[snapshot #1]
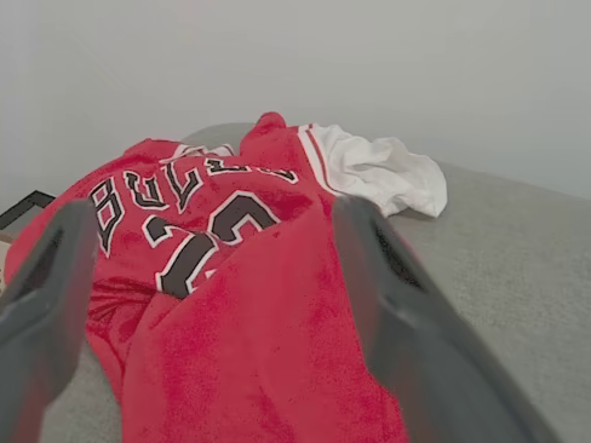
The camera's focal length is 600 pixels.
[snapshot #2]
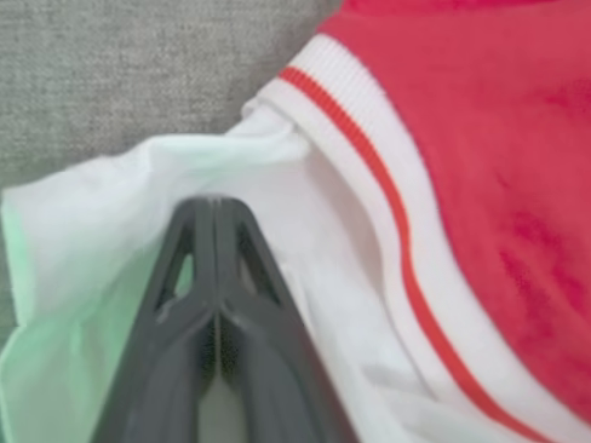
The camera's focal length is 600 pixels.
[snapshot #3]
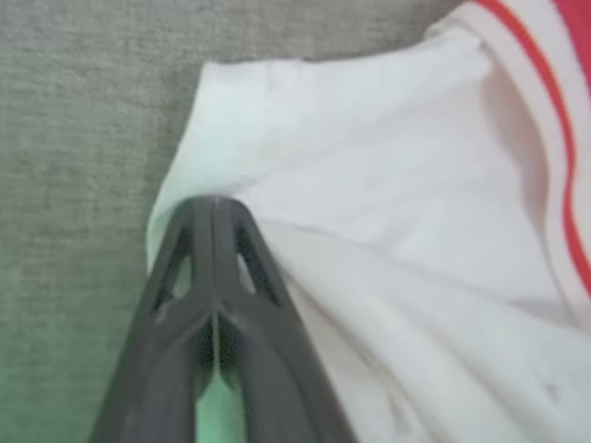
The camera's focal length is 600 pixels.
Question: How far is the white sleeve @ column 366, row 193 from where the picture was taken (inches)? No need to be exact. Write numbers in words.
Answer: four inches

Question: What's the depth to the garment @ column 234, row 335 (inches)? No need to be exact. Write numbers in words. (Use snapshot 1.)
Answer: eleven inches

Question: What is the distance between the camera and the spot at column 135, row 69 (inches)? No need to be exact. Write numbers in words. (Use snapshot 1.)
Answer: thirty inches

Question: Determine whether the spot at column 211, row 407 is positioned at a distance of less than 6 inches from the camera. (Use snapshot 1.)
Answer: no

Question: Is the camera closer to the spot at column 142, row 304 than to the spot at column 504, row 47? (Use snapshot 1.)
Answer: yes

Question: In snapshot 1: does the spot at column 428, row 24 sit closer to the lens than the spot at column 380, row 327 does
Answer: no

